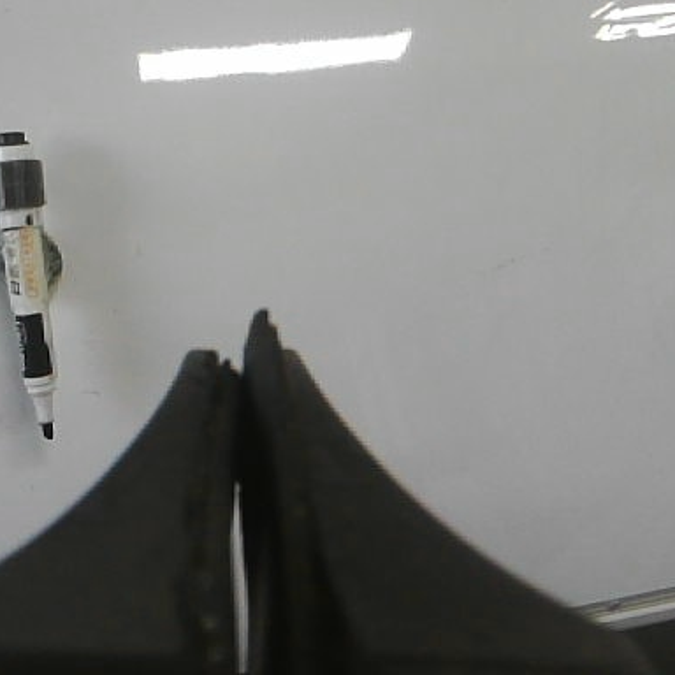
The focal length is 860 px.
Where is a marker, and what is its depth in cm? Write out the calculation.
Position in the image: (16, 181)
Opposite edges: (11, 131), (37, 420)
Span in the image = sqrt((37 - 11)^2 + (420 - 131)^2) = 290 px
Actual span: about 13.5 cm
Distance from the camera = focal length * actual span / span in the image = 860 * 13.5 / 290 = 40.0 cm
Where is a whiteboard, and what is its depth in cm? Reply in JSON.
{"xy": [519, 234], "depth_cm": 44.8}
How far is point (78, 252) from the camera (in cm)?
41.8
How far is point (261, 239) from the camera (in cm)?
43.0
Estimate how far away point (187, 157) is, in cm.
42.1
